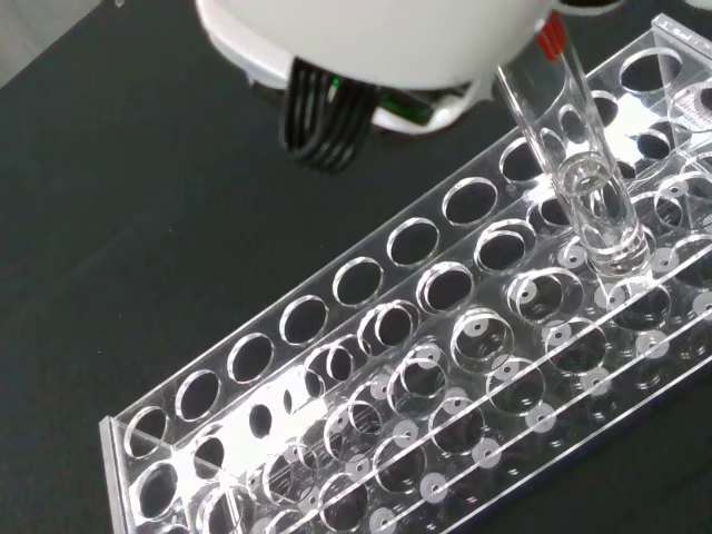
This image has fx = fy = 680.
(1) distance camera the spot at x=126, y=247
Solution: About 43.5cm
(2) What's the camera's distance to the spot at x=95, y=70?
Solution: About 58.9cm
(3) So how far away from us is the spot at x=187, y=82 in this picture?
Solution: About 50.5cm
